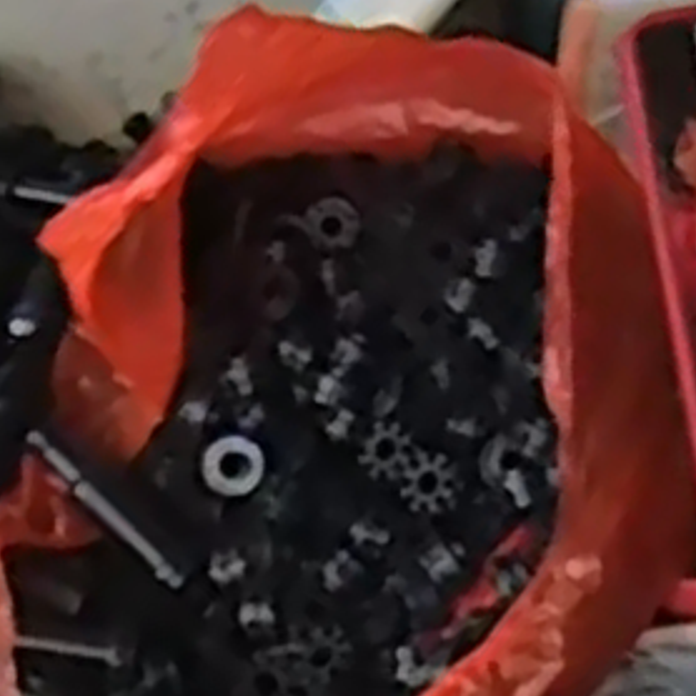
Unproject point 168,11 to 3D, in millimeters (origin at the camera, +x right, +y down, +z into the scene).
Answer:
(-84, -158, 786)

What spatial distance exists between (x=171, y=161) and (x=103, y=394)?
116 millimetres

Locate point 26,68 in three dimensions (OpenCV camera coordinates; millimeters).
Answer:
(-145, -126, 760)

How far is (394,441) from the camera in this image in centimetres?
53.7

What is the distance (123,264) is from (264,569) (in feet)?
0.336

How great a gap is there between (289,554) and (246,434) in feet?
0.145

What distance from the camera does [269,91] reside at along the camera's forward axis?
0.481 metres

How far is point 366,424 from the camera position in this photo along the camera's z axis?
21.73 inches

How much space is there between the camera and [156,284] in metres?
0.530

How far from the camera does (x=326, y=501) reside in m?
0.531

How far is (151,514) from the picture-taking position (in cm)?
53.5

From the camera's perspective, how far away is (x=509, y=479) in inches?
20.32

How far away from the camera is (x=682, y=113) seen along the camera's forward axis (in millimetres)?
477

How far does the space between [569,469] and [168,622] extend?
12.8 centimetres

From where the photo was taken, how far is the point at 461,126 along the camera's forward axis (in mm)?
589

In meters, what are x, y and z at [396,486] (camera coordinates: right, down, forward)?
(0.015, 0.044, 0.535)
